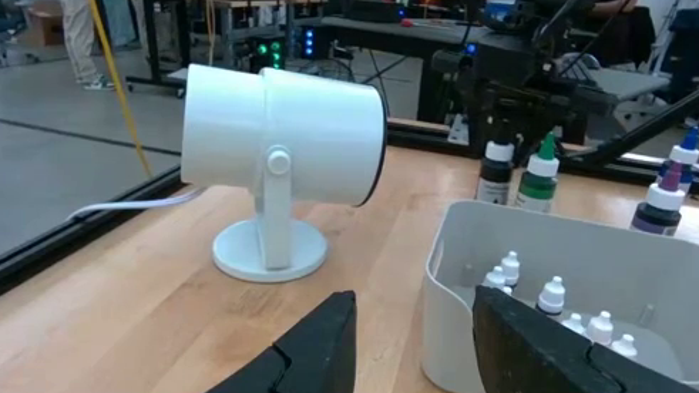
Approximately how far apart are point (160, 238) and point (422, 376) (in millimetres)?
271

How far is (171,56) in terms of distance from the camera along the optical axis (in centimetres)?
379.3

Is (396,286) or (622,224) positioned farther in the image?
(622,224)

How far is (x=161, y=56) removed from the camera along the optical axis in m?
3.785

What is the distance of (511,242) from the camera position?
37.4cm

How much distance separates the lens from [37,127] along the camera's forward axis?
3038 mm

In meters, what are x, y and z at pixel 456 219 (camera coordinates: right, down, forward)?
(0.088, 0.019, 0.374)

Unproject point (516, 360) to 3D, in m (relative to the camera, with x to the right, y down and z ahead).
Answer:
(0.029, 0.029, 0.078)

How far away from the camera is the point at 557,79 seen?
16.14 inches

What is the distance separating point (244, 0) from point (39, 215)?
2055mm

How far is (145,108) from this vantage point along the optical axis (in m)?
3.493

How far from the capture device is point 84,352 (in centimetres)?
29.3

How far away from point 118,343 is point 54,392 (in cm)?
4.5

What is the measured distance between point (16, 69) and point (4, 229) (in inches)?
120.55

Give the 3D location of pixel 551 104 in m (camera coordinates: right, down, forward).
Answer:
(0.181, -0.082, 0.407)

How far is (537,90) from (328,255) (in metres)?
0.240

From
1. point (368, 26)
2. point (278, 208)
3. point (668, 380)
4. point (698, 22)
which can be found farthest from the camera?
point (698, 22)

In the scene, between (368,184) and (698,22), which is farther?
(698,22)

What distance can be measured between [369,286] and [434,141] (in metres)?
0.417

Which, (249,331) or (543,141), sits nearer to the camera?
(249,331)

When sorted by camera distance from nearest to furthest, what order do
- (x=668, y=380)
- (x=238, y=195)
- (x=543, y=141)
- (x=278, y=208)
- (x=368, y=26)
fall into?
(x=668, y=380) → (x=278, y=208) → (x=543, y=141) → (x=238, y=195) → (x=368, y=26)

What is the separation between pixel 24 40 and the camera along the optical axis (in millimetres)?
4552

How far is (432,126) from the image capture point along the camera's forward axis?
819mm
